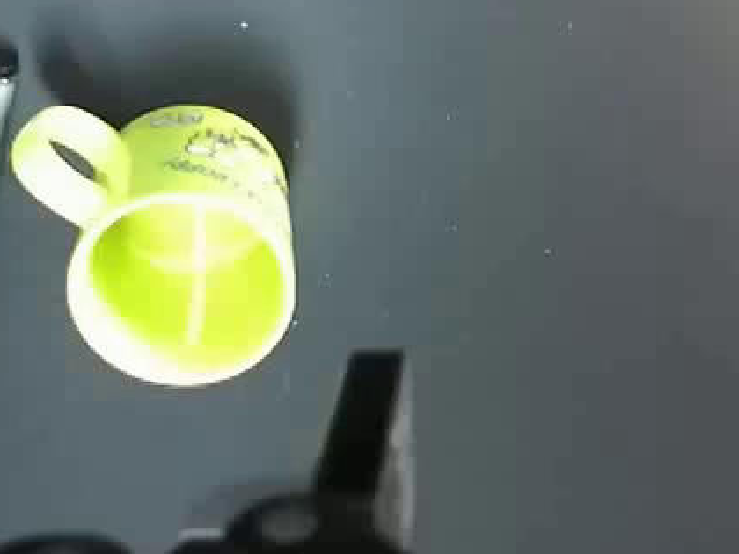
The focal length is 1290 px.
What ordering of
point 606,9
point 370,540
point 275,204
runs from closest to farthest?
point 370,540
point 275,204
point 606,9

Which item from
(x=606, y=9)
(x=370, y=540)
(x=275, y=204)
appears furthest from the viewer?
(x=606, y=9)

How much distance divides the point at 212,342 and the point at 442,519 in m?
0.224

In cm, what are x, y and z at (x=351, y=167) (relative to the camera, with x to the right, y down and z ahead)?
(-0.8, -5.1, 60.4)

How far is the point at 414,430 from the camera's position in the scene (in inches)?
26.79

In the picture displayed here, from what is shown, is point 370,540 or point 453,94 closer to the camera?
point 370,540

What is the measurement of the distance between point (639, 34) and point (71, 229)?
0.275 metres

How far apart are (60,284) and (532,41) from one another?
0.806 ft

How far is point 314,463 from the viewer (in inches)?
26.95

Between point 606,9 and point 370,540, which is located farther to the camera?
point 606,9

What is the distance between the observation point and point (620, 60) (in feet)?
1.932

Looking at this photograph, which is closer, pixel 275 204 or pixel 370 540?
pixel 370 540

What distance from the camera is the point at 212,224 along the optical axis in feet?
1.881

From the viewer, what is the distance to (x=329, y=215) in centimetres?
61.5

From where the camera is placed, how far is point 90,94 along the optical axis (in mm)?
577

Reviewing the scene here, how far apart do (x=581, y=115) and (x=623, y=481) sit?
8.82 inches

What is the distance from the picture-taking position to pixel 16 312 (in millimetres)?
626

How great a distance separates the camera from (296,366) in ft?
2.148

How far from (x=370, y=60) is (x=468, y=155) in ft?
0.218

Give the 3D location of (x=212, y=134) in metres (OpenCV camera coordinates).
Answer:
(-0.065, -0.060, 0.555)

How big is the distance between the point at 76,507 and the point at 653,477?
1.009 ft

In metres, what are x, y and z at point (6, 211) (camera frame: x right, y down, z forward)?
(-0.160, -0.030, 0.601)

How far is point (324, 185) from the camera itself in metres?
0.608
